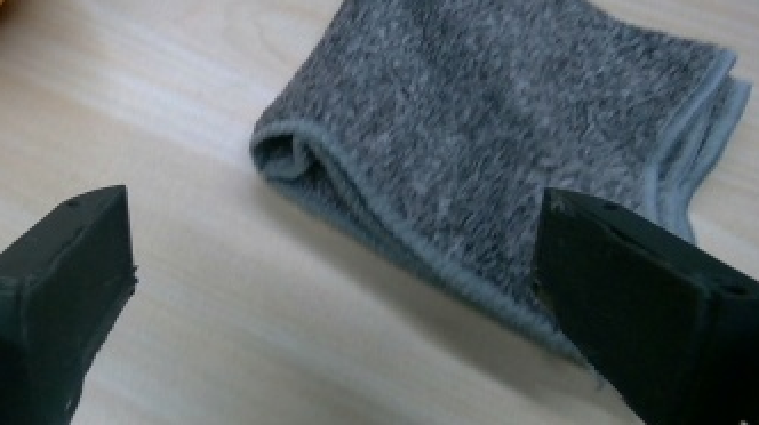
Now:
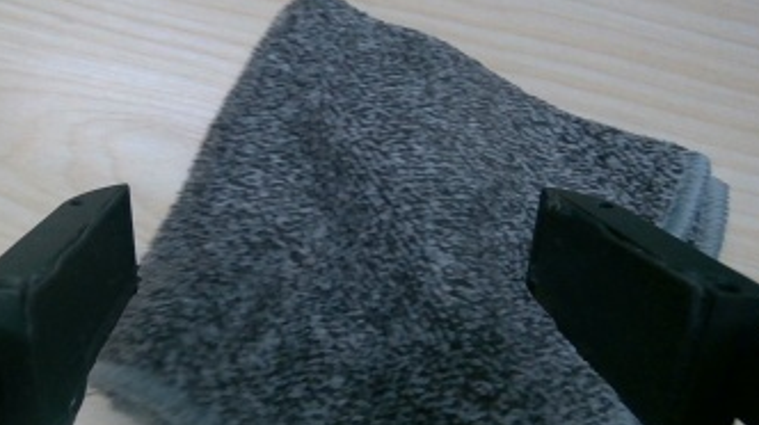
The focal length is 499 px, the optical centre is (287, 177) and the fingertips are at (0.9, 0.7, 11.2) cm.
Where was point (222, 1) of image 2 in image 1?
out of view
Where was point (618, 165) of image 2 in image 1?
[660, 56]
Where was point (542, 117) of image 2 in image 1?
[603, 22]
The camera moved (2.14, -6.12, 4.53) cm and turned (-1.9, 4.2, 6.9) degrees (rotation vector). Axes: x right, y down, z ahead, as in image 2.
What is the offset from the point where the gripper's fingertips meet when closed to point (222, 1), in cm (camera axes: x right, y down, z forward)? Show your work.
In image 1: out of view, so can't triangulate
Depth ~ 18.9 cm
Right of the camera = (x - centre x) * depth / focal length = (222 - 287) * 18.9 / 499 = -2.5 cm
Down from the camera = (y - centre y) * depth / focal length = (1 - 177) * 18.9 / 499 = -6.7 cm
From the fingertips = (right, down, depth) - fingertips = (-2.5, -6.7, 18.9) - (0.9, 0.7, 11.2) = (-3.4, -7.4, 7.7) cm
Is that point where the fingertips would close? no
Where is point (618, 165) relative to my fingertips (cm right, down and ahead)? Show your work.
In image 1: (660, 56)
Lens distortion: small
With the camera's turn undone = (660, 56) rotated by (1.9, -4.2, -6.9) degrees = (592, 4)
Disparity in y = 4 - 165 = -161 px
Pixels from centre = 4 - 177 = -173 px
Depth = (focal length * move down - pixels from centre * move ahead) / disparity = (499 * (-6.12) - (-173) * 4.53) / (-161) = (-3053.88 - (-783.69)) / (-161) = -2270.19 / (-161) = 14.1 cm
Right of the camera ~ 9.5 cm
Down from the camera ~ -0.3 cm
From the fingertips = (right, down, depth) - fingertips = (9.5, -0.3, 14.1) - (0.9, 0.7, 11.2) = (8.6, -1.0, 2.9) cm
Is that point where the fingertips would close? no
